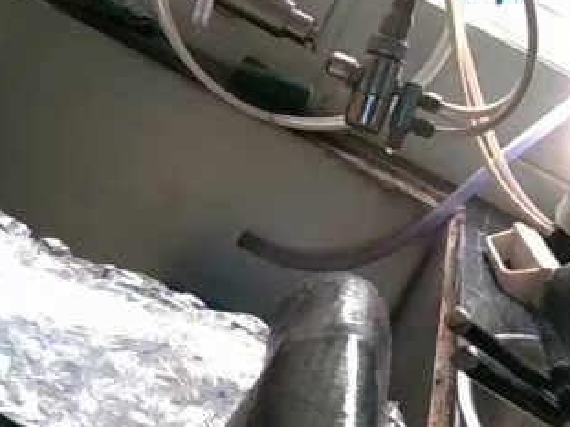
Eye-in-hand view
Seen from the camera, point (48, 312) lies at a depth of 15 centimeters.
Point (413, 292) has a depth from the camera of 51 centimeters.
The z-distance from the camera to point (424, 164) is 61 centimeters.
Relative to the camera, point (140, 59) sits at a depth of 61 centimeters.
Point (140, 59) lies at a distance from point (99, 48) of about 4 centimeters.
